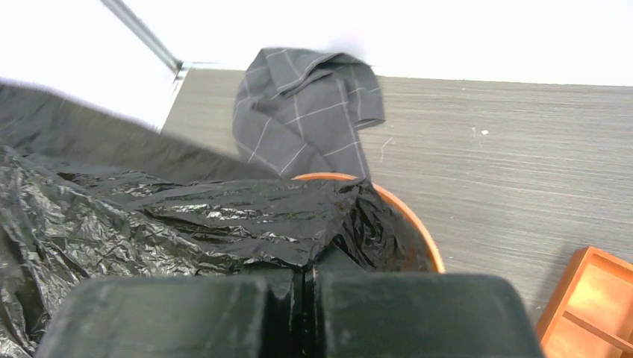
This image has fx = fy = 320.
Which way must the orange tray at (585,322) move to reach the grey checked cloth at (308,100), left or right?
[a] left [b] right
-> a
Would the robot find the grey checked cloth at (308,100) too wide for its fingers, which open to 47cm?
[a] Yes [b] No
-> b
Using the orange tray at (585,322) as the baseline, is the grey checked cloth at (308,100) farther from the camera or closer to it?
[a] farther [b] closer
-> a
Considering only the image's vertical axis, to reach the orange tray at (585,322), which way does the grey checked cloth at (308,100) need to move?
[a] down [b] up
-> a
